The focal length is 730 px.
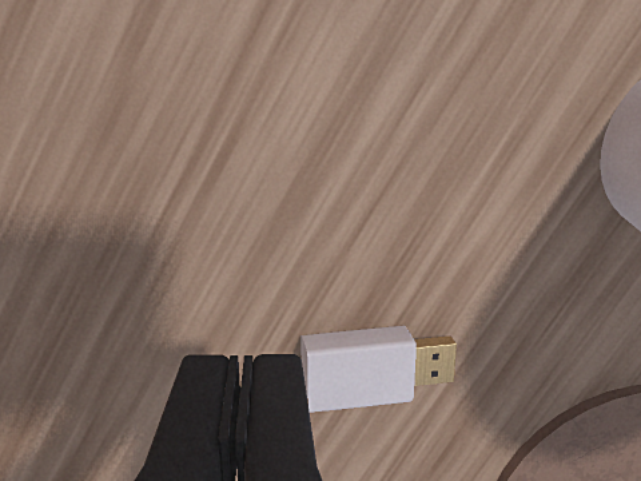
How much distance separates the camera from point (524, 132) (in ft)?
0.600

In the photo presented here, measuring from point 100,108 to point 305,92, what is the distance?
1.83 inches

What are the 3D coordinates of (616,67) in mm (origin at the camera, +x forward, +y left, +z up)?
(181, -72, 42)

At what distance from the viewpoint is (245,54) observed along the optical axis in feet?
0.534

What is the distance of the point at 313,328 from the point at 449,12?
8.5cm

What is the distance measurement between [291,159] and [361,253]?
0.102 feet

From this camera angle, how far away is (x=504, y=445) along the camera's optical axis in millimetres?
220

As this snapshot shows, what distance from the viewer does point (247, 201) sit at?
176mm

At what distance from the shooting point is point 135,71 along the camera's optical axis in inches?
6.29

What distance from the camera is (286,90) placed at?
16.8 centimetres

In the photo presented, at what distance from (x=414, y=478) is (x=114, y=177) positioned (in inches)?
4.93

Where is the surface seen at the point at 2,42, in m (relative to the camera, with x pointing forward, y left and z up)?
(0.152, 0.068, 0.042)

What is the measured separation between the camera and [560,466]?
22.2 centimetres

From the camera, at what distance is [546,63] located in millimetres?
177

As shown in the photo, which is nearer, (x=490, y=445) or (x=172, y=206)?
(x=172, y=206)

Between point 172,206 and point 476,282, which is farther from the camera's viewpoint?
point 476,282

